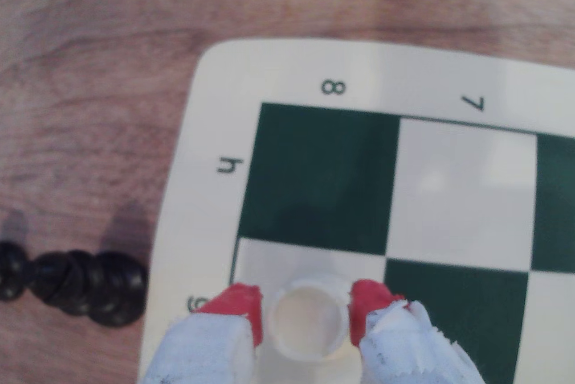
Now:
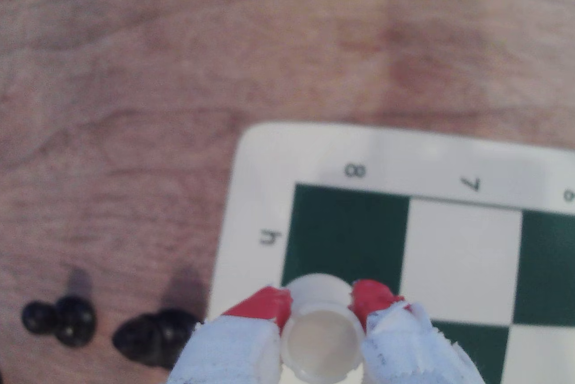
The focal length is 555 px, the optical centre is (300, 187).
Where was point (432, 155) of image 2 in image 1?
[425, 71]
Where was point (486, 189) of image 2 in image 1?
[492, 109]
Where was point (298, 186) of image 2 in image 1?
[265, 106]
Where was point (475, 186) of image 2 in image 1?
[479, 105]
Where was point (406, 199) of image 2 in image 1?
[396, 119]
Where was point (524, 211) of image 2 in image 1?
[539, 136]
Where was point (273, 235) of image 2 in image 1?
[233, 162]
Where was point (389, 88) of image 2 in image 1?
[373, 1]
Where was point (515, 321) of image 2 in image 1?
[534, 267]
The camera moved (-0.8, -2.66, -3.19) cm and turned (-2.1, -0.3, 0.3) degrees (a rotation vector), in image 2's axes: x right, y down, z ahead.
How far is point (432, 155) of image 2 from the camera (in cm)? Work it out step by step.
In image 1: (425, 71)
Lens distortion: too large to triangulate
Depth by eye ≈ 17.3 cm
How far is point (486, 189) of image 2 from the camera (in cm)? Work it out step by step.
In image 1: (492, 109)
Lens distortion: too large to triangulate
Depth by eye ≈ 16.9 cm
